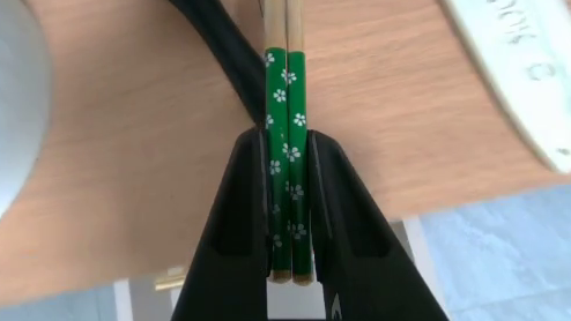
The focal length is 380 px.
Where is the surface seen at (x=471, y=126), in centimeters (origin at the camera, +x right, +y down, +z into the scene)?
(9.5, -1.8, 19.9)

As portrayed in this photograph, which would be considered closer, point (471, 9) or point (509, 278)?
point (471, 9)

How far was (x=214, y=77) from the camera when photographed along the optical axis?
21.1cm

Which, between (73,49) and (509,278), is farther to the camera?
(509,278)

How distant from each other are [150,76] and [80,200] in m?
0.079

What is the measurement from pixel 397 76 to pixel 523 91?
6.2 centimetres

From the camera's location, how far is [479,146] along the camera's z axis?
0.196m

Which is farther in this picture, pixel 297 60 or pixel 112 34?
pixel 112 34

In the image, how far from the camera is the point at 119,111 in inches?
8.12

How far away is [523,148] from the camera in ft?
0.639

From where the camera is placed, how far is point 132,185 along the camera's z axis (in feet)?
0.640

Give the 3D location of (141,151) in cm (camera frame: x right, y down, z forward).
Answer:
(-7.9, -0.5, 20.0)

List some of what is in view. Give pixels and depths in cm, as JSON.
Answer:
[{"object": "wooden countertop", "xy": [121, 176], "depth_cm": 19.7}, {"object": "black plastic spoon", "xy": [193, 17], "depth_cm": 20.6}, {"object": "flat white utensil handle", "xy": [514, 49], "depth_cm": 20.6}]

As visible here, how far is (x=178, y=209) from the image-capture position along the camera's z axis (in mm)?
190

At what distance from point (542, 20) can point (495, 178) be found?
3.88 inches

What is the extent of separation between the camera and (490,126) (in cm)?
19.9

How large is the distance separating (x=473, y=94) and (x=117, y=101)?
0.195 meters

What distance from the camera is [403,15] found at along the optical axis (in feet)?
0.726
